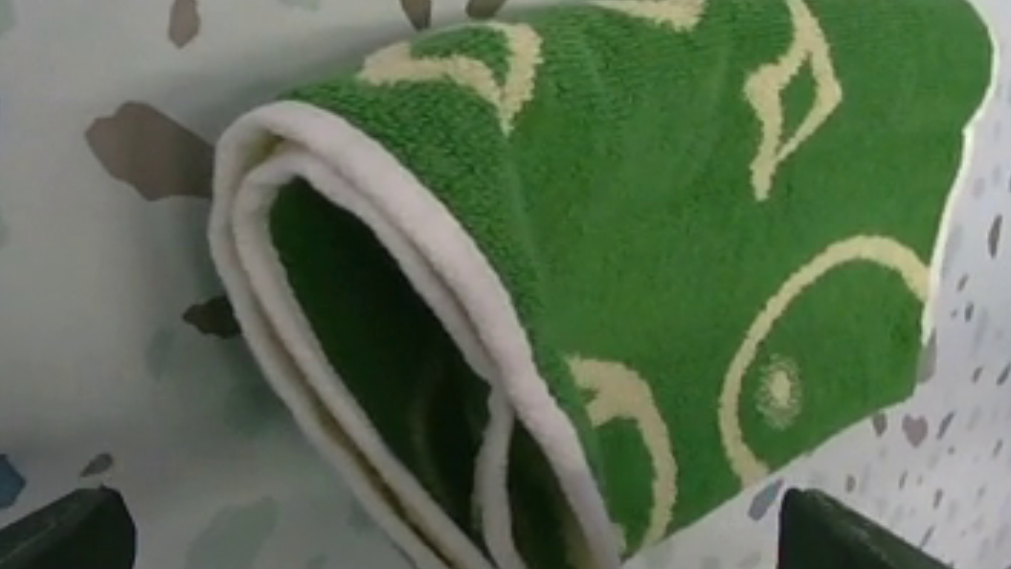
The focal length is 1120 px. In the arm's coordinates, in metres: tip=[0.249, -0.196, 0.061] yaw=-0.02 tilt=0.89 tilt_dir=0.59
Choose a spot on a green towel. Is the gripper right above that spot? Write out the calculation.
Green towel: pixel (570, 265)
Spot straight below the gripper: (349, 457)
Offset right in the picture ≈ 0.063 m
Offset up in the picture ≈ 0.011 m
Picture right, in the arm's axes = (cos(yaw), sin(yaw)) = (cos(-0.02), sin(-0.02)) = (1.000, -0.020)
Picture up, in the arm's axes = (-sin(yaw), cos(yaw)) = (0.020, 1.000)
Move = offset right × picture right + offset up × picture up = 0.063 × (1.000, -0.020) + 0.011 × (0.020, 1.000) = (0.063, 0.010) m
Target = tip + move = (0.249, -0.196) + (0.063, 0.010) = (0.312, -0.186) m
Distance to move = √(0.063² + 0.010²) = 0.064 m
Lined up (within 0.02 m)? 0.064 ≥ 0.02, so no
